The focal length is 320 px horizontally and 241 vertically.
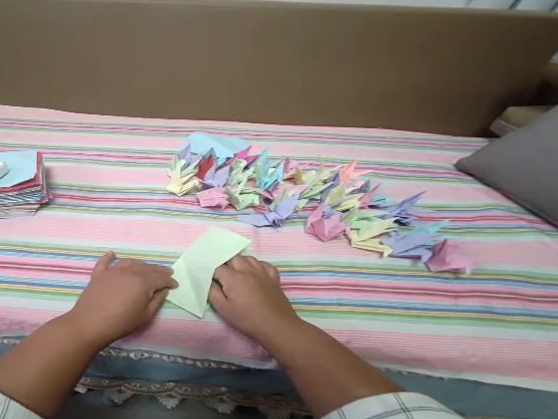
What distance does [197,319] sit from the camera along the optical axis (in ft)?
1.20

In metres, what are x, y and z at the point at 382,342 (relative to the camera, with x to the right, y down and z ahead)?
(0.097, 0.184, 0.431)

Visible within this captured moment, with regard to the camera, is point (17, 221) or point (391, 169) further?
point (391, 169)

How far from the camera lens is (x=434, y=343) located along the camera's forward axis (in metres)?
0.45

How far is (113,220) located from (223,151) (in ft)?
1.03

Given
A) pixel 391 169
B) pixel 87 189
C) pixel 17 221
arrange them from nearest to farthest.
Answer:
1. pixel 17 221
2. pixel 87 189
3. pixel 391 169

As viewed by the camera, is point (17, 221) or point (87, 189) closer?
point (17, 221)

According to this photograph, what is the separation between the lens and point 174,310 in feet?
1.18

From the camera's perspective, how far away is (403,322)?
0.45m

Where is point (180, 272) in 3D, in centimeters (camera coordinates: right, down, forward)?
(-11.8, 10.5, 39.5)

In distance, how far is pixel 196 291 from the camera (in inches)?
14.81

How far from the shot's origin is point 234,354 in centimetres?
38.9

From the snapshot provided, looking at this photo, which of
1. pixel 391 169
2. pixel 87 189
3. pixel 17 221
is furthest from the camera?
pixel 391 169

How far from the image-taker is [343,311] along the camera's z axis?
0.43 meters

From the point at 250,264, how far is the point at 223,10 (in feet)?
2.64

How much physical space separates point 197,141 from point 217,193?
24.8 cm

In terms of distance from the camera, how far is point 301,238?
520mm

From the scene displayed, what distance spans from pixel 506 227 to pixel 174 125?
23.19 inches

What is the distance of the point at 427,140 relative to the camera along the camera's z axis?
1008mm

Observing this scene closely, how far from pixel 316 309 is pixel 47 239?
350 mm

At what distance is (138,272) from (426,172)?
67.5cm

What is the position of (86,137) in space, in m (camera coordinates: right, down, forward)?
(-0.360, -0.182, 0.529)
